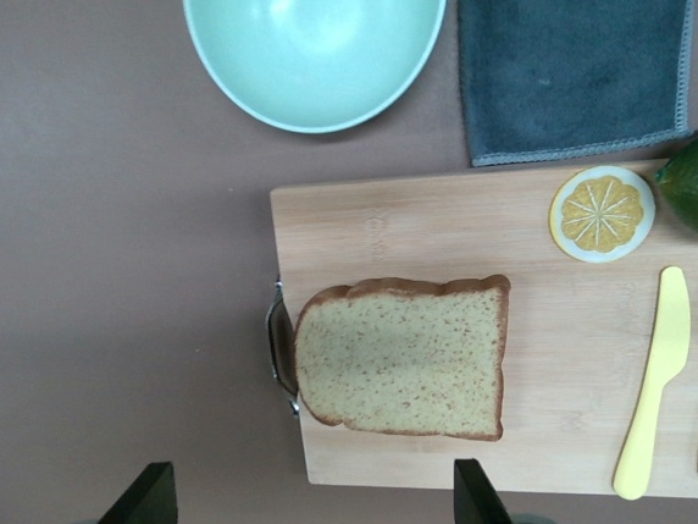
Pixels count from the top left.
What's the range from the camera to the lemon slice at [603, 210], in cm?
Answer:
27.9 centimetres
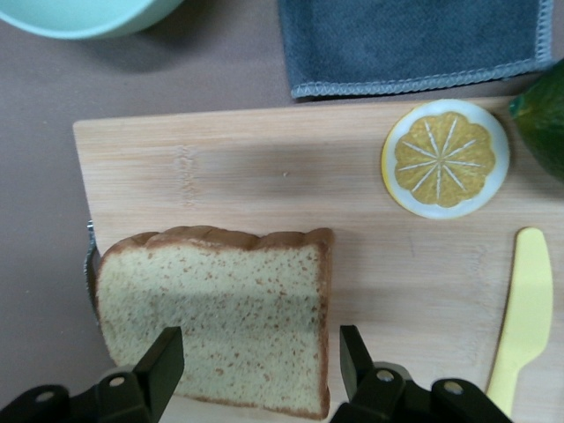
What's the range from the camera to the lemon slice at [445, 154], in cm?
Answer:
16.4 centimetres
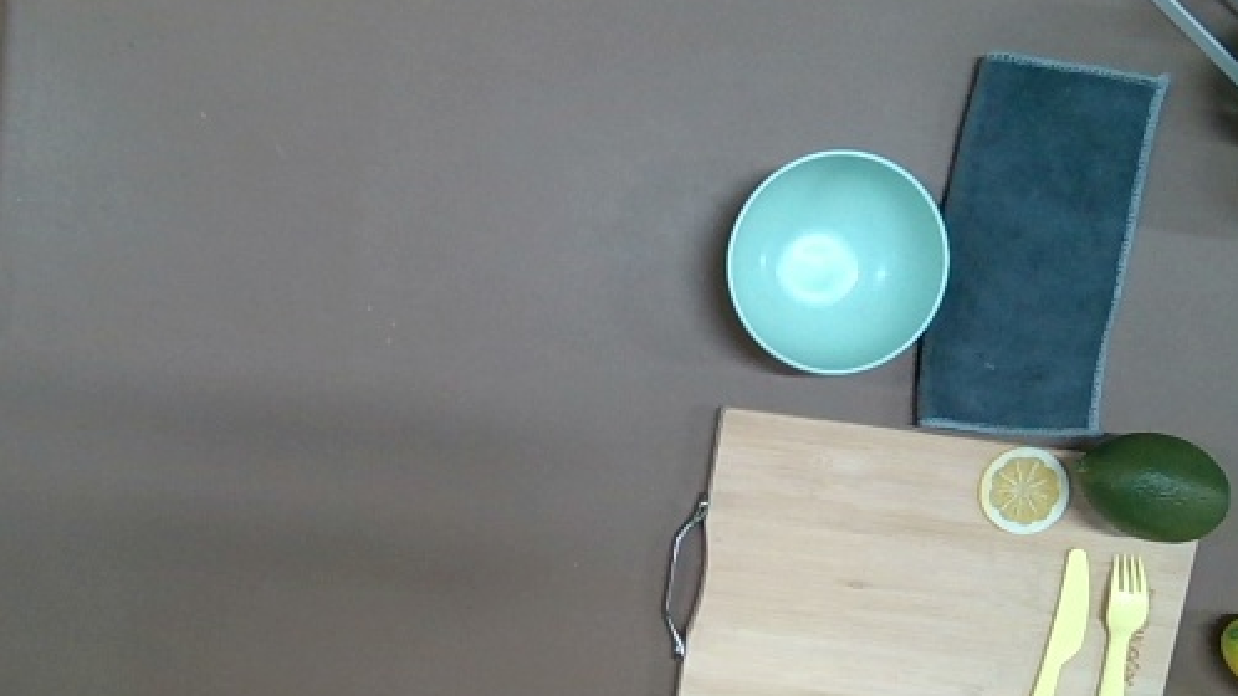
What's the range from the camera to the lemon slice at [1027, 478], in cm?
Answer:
62.8 centimetres
